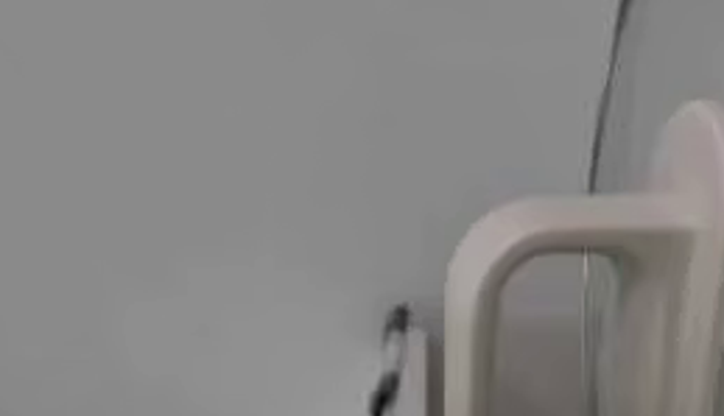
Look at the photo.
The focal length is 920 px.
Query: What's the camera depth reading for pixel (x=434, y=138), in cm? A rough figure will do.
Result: 63
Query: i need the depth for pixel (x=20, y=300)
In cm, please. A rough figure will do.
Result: 71
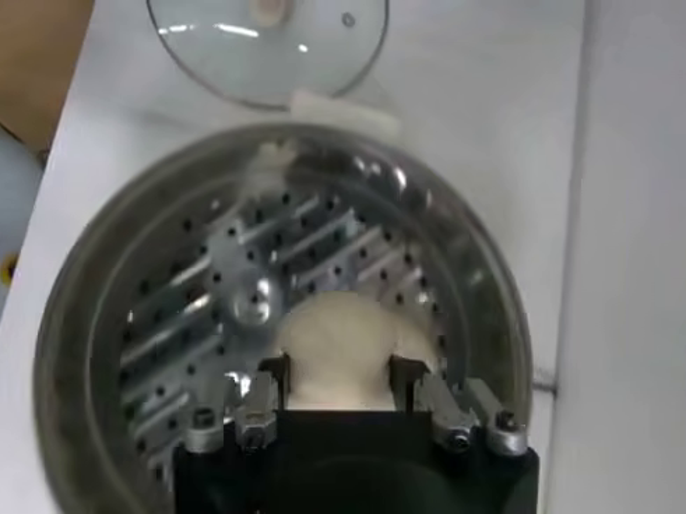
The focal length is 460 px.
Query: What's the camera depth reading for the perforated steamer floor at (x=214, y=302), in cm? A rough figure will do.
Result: 33
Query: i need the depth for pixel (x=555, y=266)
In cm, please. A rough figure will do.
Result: 56
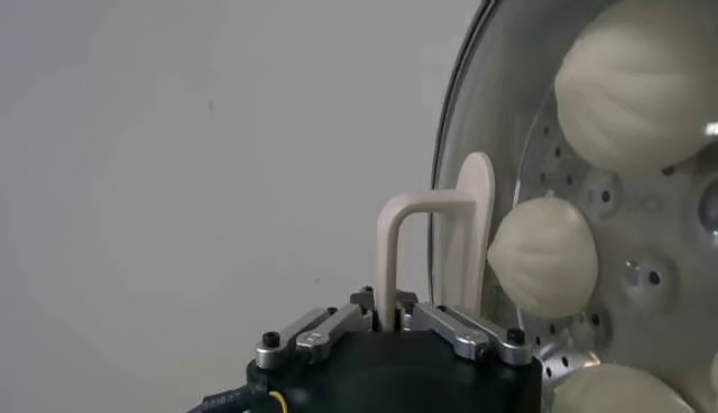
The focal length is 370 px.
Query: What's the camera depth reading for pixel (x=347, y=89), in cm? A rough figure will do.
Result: 47
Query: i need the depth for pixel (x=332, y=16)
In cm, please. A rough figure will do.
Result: 45
